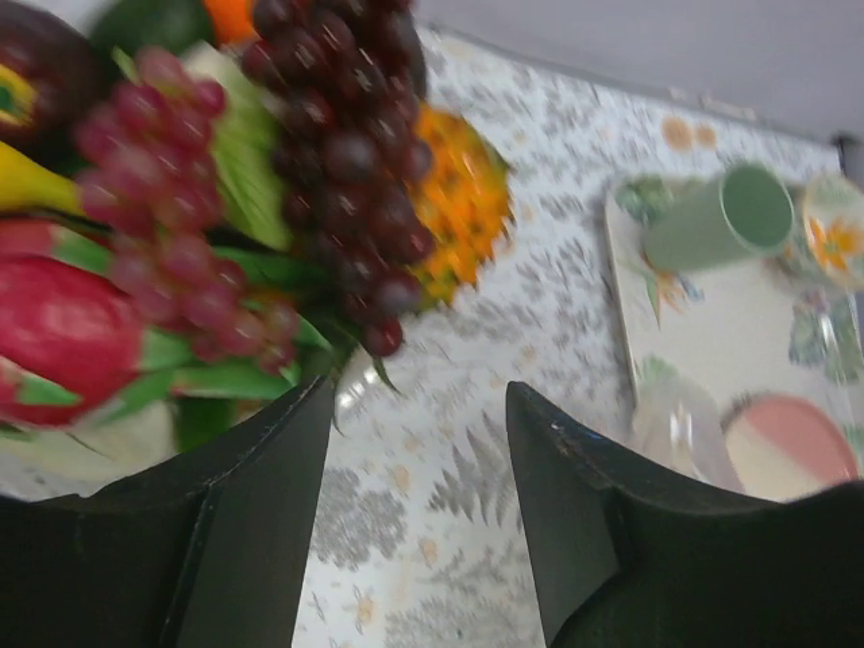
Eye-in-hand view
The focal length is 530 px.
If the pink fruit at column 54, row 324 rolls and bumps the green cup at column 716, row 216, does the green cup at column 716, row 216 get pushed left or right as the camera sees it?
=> right
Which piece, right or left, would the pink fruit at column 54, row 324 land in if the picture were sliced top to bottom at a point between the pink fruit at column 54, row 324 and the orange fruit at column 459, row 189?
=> left
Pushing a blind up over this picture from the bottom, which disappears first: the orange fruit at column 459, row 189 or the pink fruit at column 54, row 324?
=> the pink fruit
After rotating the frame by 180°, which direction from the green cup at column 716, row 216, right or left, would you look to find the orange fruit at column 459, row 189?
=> right
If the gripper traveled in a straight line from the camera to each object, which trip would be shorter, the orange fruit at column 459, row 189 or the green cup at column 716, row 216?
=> the orange fruit
